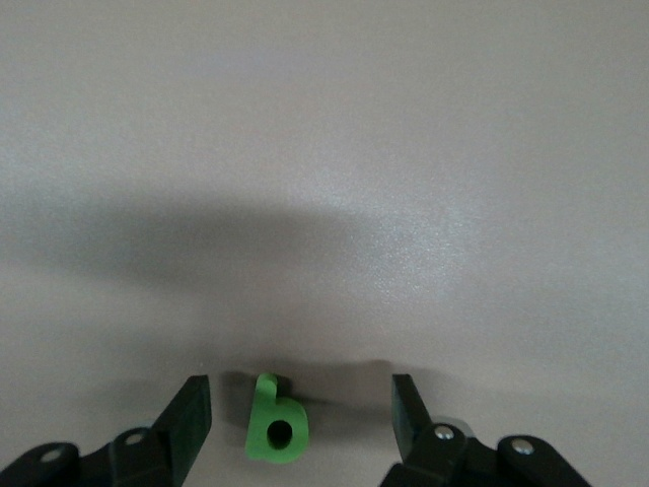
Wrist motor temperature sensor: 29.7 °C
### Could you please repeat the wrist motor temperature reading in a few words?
It reads 29.7 °C.

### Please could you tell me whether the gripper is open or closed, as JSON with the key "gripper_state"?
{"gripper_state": "open"}

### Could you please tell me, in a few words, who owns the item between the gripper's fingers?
Sorry, the photo can't show that.

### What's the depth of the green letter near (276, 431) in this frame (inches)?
Depth: 6.2 inches.

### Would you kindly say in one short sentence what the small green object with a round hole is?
It looks like a green letter "b".

